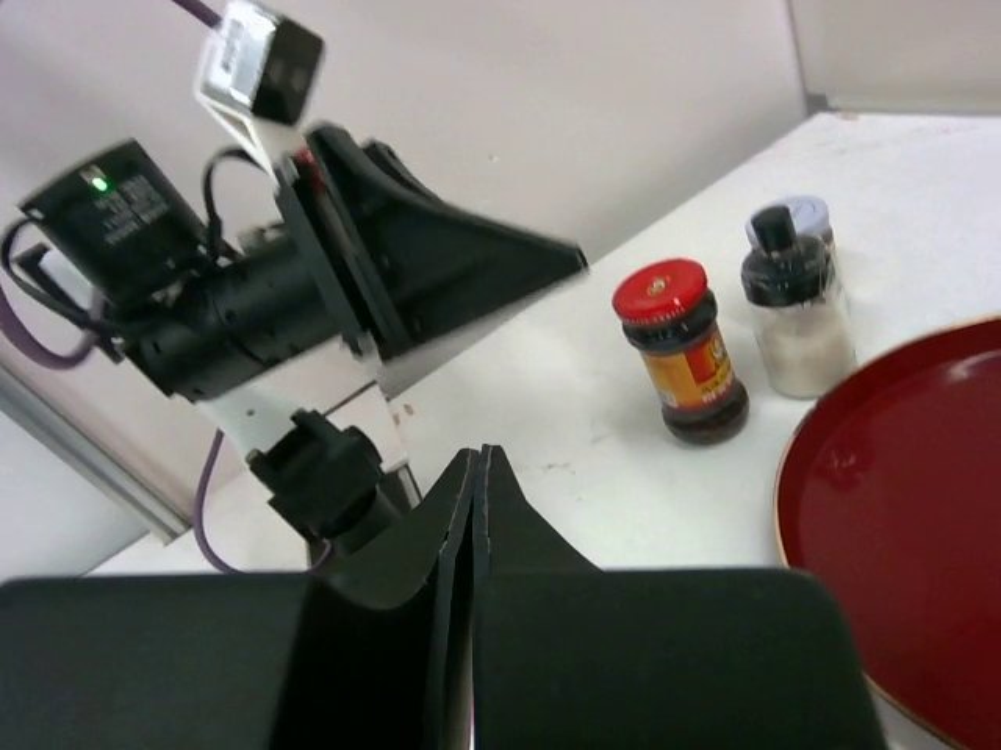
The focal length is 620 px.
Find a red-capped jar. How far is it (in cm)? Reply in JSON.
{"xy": [665, 303], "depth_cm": 40.5}
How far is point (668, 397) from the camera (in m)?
0.46
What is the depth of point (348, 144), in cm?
25.3
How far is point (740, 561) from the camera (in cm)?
39.0
